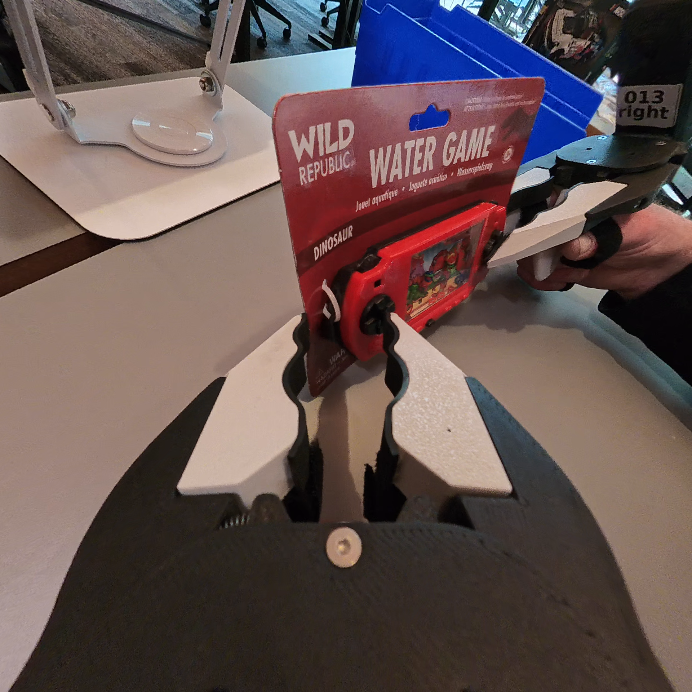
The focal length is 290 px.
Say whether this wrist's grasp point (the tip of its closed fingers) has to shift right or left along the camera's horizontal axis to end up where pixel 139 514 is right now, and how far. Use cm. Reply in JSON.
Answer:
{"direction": "left", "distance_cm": 4.1}

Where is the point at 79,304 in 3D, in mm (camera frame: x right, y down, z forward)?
(-158, -25, 172)

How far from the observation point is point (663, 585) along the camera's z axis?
0.635ft

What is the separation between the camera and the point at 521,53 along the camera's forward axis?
0.410 meters

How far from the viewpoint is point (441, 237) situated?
0.507ft

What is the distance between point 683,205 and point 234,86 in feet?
7.446

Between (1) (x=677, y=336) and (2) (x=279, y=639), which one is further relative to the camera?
(1) (x=677, y=336)

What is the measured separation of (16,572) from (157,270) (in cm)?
16.4

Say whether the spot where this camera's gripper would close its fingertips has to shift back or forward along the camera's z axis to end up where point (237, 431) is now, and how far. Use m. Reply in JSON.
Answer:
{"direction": "back", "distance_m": 0.077}

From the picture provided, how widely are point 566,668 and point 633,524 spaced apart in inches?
10.32

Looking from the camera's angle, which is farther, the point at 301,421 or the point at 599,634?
the point at 301,421

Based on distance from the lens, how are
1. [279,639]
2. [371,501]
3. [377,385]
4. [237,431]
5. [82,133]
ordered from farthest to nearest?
[82,133] > [377,385] > [371,501] > [237,431] > [279,639]

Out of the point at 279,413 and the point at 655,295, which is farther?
the point at 655,295

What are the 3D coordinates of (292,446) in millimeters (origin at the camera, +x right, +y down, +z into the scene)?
(-13, 24, 71)

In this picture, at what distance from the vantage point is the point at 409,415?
79 mm

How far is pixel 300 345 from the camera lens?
0.112 metres

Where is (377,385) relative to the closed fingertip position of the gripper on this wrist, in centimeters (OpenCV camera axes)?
(2.2, 4.3, 5.3)

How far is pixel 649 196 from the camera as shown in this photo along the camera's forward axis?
0.188 meters

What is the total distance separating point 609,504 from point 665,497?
0.205 feet

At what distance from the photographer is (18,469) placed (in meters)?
0.131

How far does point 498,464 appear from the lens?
0.219 ft

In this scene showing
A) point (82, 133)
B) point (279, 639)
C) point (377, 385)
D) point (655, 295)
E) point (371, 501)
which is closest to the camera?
point (279, 639)

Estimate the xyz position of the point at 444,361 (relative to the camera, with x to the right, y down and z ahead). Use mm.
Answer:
(34, 5, 100)

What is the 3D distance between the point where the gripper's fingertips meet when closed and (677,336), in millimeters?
320

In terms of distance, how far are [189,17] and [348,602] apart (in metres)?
3.278

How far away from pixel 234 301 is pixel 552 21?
1.923 meters

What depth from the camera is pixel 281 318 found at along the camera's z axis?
208mm
